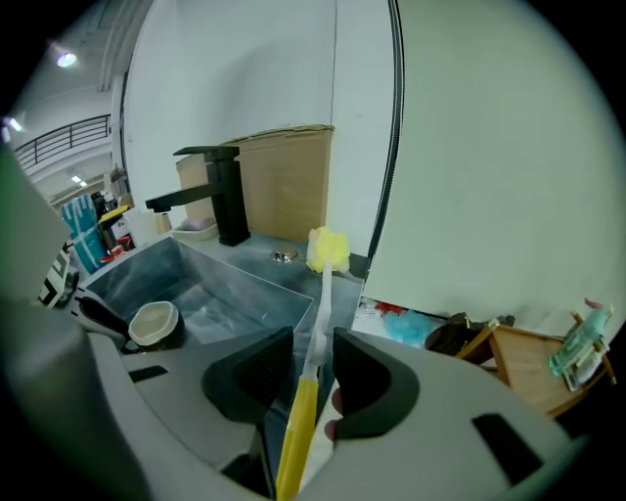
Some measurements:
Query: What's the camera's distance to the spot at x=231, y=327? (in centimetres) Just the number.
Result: 25.0
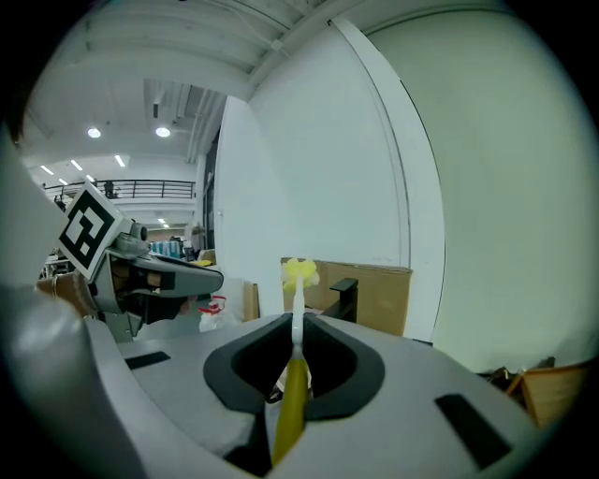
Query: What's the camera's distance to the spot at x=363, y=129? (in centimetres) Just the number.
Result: 43.3
